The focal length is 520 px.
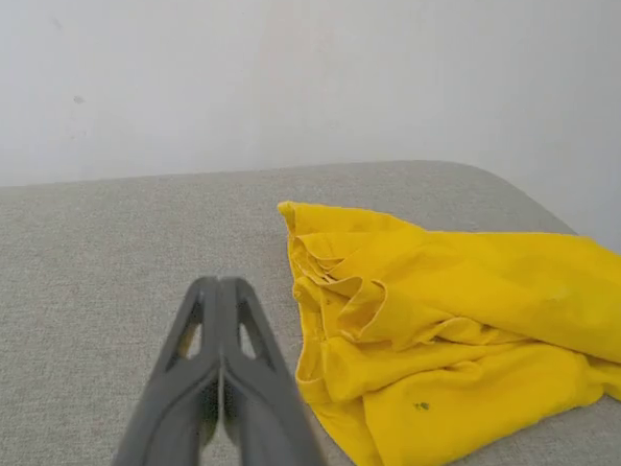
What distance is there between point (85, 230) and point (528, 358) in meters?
0.31

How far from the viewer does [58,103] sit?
1.874 feet

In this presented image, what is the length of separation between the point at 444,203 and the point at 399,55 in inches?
9.80

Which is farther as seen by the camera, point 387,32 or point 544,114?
point 544,114

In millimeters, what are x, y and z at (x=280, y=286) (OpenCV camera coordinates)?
(-20, 35, 334)

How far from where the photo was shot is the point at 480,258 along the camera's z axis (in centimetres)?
32.4

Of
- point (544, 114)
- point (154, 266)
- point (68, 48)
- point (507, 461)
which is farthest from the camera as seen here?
point (544, 114)

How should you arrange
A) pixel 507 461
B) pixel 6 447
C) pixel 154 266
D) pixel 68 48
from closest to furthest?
pixel 6 447
pixel 507 461
pixel 154 266
pixel 68 48

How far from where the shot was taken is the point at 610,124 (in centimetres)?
74.5

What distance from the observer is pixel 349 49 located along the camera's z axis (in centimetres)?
61.6

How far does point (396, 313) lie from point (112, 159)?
482 millimetres

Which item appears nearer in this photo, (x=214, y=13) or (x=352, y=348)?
(x=352, y=348)

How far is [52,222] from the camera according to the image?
0.39 meters

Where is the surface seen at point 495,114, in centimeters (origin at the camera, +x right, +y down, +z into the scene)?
(23.2, -15.2, 70.1)

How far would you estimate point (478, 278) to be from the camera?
30.0 cm

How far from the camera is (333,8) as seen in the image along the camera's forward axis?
588 mm

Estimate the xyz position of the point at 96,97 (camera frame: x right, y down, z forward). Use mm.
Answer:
(-253, -161, 579)

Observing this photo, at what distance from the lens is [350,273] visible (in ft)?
1.01

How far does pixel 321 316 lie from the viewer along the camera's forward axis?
0.29m

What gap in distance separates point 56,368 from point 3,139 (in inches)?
17.29

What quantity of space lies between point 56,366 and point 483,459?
217mm

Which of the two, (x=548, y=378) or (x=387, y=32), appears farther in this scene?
(x=387, y=32)

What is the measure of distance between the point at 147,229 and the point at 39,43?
12.40 inches
